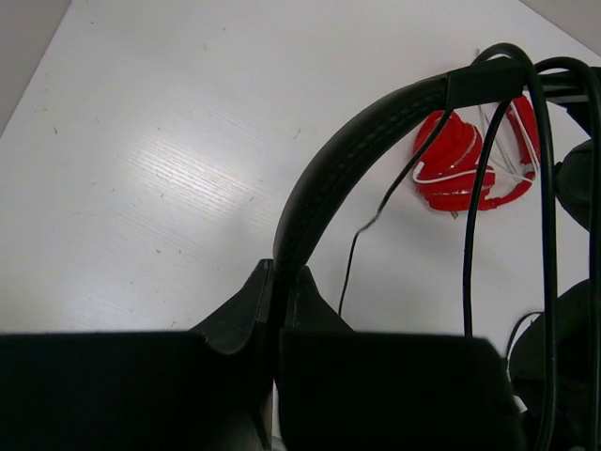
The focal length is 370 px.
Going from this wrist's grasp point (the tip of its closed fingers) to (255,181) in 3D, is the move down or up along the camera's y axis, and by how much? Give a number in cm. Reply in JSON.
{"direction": "up", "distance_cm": 7.6}

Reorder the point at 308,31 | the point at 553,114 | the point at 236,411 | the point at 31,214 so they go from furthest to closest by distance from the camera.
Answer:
the point at 553,114
the point at 308,31
the point at 31,214
the point at 236,411

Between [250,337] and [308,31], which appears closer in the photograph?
[250,337]

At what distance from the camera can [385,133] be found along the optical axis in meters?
0.102

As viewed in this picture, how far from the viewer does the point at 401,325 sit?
0.513 m

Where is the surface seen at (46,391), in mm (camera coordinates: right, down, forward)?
(-22, 14, 31)

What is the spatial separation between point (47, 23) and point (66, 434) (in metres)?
0.525

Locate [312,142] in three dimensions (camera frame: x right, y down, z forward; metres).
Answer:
(0.015, -0.112, 0.479)

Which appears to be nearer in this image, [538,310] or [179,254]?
[179,254]

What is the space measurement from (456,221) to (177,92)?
1.343ft

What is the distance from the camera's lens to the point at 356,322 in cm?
50.2

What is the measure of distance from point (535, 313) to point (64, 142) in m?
0.682

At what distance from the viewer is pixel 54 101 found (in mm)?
426

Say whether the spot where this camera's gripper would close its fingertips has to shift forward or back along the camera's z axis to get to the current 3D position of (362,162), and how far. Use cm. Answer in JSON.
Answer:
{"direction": "back", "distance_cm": 4.7}

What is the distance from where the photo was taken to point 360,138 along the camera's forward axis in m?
0.102

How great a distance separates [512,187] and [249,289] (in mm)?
526

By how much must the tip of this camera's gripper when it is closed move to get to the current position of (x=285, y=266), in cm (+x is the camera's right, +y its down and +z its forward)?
(0.2, -0.5, -3.7)

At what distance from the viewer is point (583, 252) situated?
55.7cm

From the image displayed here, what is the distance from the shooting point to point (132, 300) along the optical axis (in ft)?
1.486

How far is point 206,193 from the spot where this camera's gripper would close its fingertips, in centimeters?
33.6

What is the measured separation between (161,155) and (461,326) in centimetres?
47.0

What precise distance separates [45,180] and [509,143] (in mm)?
610

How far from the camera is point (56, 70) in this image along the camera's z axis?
1.393ft

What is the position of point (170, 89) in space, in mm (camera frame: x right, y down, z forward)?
(-159, -169, 447)

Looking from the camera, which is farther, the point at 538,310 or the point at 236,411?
the point at 538,310

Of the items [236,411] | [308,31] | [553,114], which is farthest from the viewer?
[553,114]

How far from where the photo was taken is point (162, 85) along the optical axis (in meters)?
0.445
